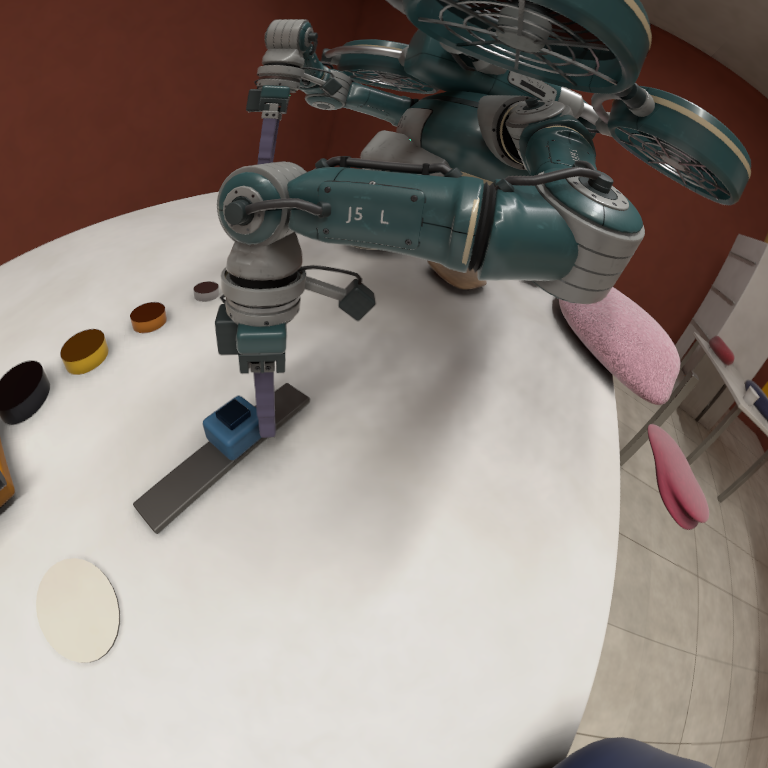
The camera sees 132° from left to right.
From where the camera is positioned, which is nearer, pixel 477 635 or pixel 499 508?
pixel 477 635

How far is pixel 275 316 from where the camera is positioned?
241 millimetres

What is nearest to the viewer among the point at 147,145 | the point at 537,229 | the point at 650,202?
the point at 537,229

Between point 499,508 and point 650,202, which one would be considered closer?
point 499,508

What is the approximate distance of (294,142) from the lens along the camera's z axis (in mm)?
3756

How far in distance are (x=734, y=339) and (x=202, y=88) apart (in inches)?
230.91

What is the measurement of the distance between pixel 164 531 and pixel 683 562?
230.2 cm

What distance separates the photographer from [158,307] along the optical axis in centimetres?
48.3

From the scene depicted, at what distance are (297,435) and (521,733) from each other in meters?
0.43

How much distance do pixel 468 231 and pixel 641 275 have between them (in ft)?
14.91

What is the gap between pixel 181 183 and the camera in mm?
2765

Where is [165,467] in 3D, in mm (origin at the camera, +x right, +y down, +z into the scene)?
(-249, 95, 314)

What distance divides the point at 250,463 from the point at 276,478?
0.04m

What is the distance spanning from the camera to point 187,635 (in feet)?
0.65

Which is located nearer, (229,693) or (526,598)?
(229,693)

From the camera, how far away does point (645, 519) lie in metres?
1.35

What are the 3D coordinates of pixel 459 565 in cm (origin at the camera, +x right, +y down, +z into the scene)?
(8.1, 19.5, 31.5)

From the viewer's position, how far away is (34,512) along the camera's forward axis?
0.21m

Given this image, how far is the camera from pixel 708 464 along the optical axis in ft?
6.17

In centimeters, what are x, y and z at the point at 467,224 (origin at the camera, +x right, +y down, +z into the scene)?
(4.5, -8.6, 16.2)

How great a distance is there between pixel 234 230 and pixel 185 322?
15.71 inches

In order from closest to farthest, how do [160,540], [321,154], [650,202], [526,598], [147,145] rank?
[160,540], [526,598], [147,145], [650,202], [321,154]

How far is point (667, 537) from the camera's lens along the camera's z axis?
1273 mm
